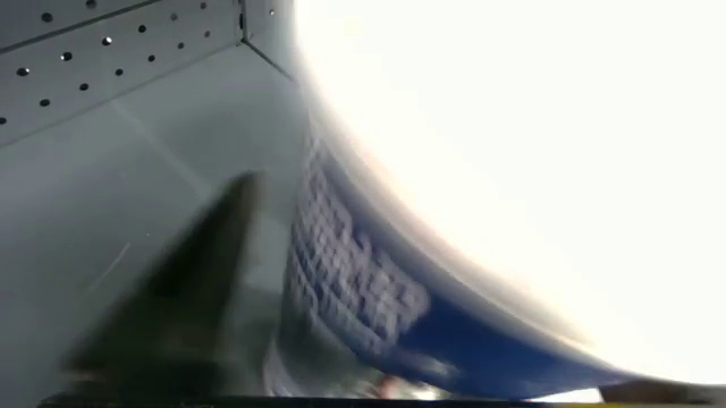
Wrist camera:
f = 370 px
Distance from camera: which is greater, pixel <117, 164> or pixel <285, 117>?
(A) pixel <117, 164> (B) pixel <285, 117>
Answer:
(B) pixel <285, 117>
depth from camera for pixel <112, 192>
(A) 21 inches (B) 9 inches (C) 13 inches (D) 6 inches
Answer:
(B) 9 inches
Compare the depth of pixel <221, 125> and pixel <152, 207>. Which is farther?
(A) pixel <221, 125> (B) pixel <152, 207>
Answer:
(A) pixel <221, 125>
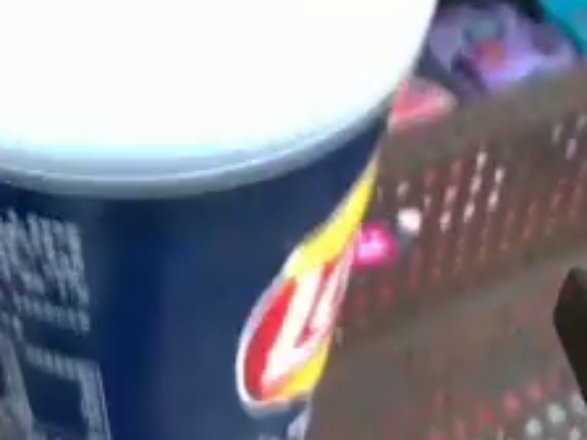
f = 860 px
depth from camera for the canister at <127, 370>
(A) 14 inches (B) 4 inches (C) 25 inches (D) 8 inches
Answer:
(B) 4 inches
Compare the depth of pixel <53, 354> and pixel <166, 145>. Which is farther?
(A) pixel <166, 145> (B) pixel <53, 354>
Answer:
(B) pixel <53, 354>
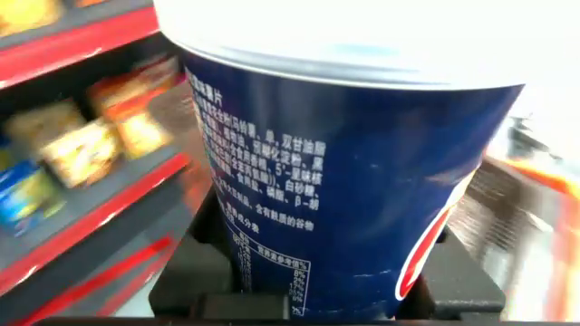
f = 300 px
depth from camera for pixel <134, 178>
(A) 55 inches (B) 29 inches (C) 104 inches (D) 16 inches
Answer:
(B) 29 inches
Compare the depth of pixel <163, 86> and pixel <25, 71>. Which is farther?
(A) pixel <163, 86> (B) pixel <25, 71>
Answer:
(A) pixel <163, 86>
